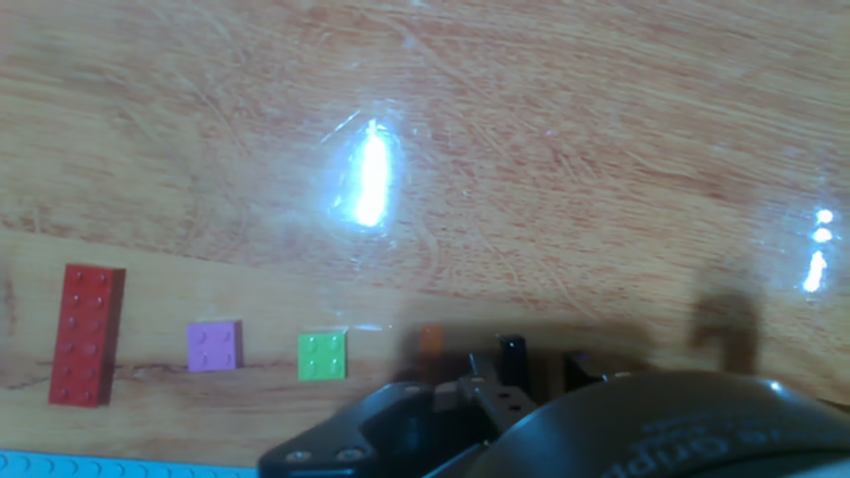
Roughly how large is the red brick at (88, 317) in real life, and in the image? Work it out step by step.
Actual span: about 4.8 cm
Endpoints: (78, 405), (95, 266)
Span in pixels = sqrt((95 - 78)^2 + (405 - 266)^2) = 140 px
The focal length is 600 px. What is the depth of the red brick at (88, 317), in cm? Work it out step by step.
Depth = focal length * actual span / span in pixels = 600 * 4.8 / 140 = 20.6 cm
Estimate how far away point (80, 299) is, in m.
0.21
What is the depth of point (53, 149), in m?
0.22
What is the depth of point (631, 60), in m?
0.23
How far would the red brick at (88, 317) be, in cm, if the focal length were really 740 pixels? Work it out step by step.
Depth = focal length * actual span / span in pixels = 740 * 4.8 / 140 = 25.4 cm
